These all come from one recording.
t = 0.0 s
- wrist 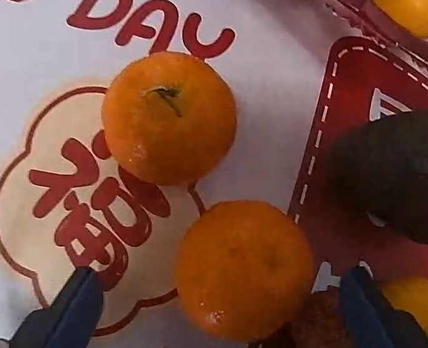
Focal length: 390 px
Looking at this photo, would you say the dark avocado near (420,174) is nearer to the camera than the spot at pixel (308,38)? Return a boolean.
True
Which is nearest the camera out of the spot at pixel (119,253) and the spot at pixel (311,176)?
The spot at pixel (119,253).
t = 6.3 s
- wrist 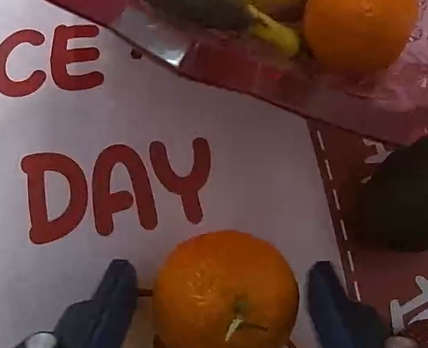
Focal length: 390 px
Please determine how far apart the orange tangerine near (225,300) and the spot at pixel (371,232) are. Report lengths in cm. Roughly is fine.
8 centimetres.
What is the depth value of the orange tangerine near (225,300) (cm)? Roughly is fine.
10 centimetres.
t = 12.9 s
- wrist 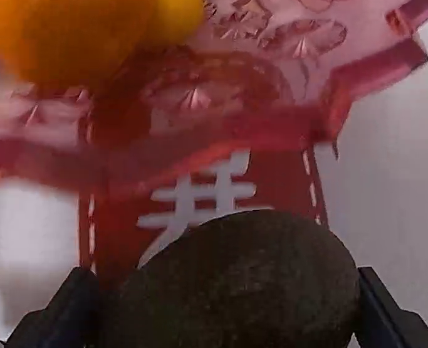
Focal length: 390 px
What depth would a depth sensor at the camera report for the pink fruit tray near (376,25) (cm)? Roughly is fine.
11 centimetres.
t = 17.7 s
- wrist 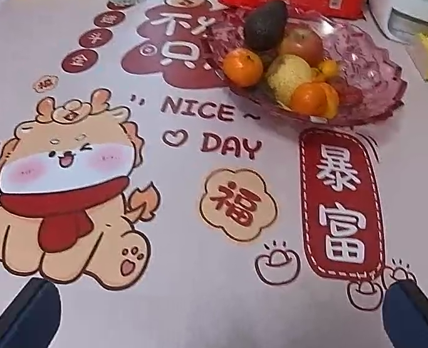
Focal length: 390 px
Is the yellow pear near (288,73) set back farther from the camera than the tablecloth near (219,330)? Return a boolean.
True
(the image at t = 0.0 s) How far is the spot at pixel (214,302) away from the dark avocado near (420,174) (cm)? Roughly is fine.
8 centimetres.
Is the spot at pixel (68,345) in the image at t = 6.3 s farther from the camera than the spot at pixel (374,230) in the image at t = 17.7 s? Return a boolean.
False
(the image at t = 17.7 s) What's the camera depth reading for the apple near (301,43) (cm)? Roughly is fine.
51 centimetres.
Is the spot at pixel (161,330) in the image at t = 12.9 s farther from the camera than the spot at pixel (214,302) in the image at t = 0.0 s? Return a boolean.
False
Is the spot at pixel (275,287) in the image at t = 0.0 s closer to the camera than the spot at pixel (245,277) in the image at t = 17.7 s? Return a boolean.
True
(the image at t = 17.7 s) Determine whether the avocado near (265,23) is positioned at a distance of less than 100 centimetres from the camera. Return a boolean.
True
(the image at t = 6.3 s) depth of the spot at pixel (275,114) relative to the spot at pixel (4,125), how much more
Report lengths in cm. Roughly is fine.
3 centimetres.
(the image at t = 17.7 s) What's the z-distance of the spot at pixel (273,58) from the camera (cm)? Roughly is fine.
51 centimetres.
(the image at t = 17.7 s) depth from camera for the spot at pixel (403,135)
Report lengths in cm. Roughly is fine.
50 centimetres.
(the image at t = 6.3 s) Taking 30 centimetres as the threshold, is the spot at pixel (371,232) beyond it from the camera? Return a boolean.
False
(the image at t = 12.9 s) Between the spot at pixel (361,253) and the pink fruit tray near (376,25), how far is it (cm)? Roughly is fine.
9 centimetres.
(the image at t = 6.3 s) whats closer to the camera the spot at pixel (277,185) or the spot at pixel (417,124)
The spot at pixel (417,124).
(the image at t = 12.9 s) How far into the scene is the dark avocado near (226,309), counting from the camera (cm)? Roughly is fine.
8 centimetres.
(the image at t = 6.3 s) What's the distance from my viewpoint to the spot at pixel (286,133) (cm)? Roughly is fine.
16 centimetres.
